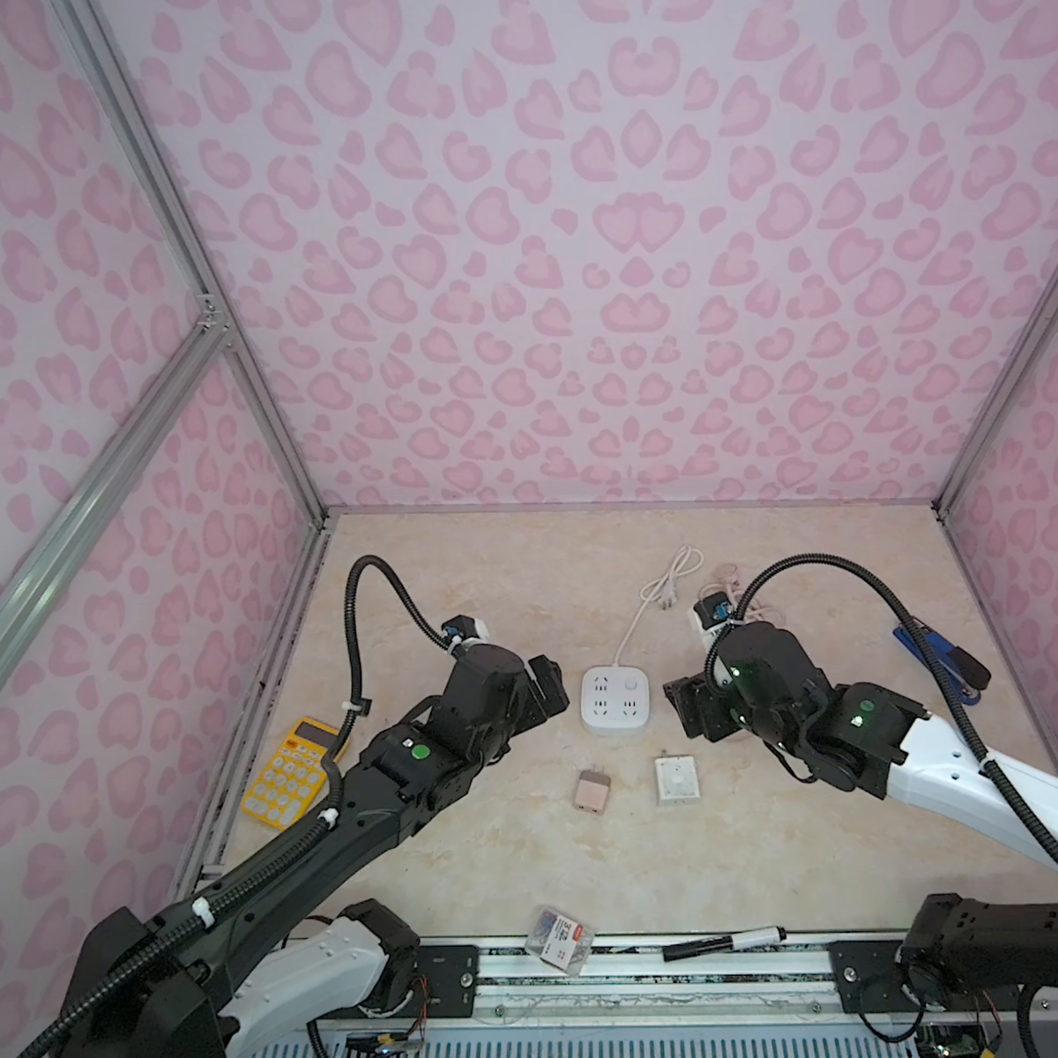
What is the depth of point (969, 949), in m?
0.607
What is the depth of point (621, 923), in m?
0.790
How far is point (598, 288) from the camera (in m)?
0.955
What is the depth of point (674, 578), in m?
1.108
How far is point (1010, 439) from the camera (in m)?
1.094
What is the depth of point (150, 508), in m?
0.843
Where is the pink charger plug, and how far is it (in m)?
(593, 785), 0.881 m
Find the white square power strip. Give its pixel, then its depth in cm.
(614, 699), 95.1 cm
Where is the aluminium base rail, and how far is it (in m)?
(789, 987), 0.755 m
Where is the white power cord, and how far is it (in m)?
(654, 590), 1.094 m
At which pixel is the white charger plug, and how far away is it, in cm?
(677, 776), 87.6 cm
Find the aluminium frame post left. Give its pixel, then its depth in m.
(198, 275), 0.892 m
